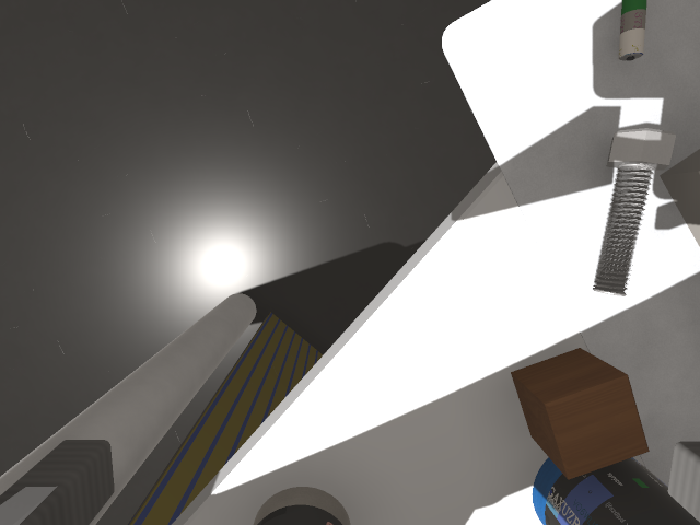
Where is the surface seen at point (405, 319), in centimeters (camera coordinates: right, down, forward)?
(3.1, 3.2, 22.8)

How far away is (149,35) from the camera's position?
99.3 cm

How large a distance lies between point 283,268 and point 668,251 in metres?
0.916

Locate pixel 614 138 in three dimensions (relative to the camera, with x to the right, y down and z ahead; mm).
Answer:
(132, -62, 206)

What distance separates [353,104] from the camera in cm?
102.7

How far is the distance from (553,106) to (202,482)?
47.4 cm

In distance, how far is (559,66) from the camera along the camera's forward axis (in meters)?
0.213

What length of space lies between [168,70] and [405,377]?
105.1 cm

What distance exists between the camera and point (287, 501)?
0.746 ft

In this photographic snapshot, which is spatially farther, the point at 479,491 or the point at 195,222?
the point at 195,222

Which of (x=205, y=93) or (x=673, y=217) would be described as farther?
(x=205, y=93)

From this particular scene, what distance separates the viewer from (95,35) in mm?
989

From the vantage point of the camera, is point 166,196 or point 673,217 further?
point 166,196

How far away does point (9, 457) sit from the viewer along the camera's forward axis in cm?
111.5

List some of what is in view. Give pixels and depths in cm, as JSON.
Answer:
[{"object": "bolt", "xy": [629, 198], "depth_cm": 20.5}, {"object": "battery", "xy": [632, 30], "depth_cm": 20.2}, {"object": "cube", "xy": [580, 411], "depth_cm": 19.3}]

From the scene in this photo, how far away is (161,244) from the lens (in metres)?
1.056

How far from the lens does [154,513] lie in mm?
374

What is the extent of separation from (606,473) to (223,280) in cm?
97.9
